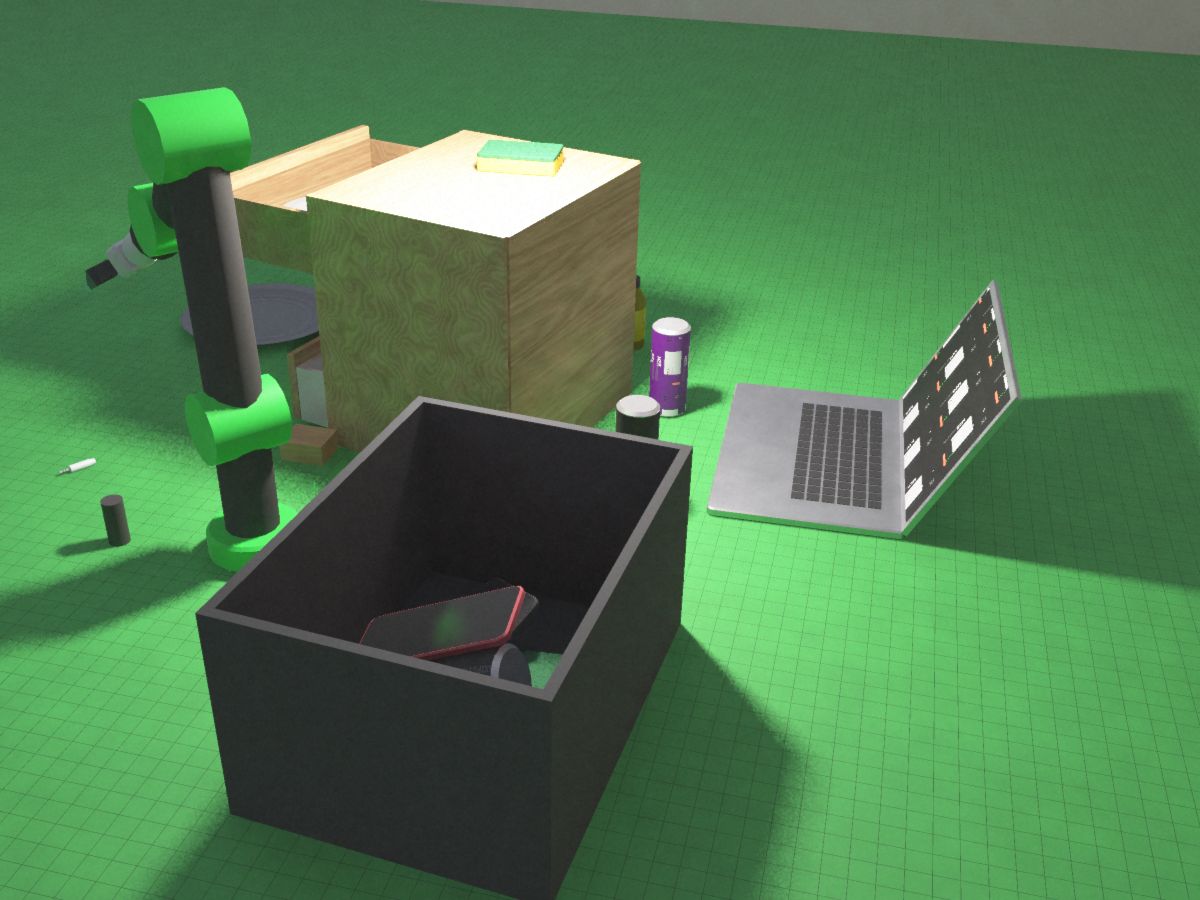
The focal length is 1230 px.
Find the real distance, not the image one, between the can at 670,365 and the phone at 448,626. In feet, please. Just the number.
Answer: 2.4
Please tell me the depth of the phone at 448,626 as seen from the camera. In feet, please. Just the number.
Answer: 3.4
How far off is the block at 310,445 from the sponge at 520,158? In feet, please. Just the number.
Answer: 1.5
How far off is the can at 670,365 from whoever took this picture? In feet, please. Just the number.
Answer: 5.5
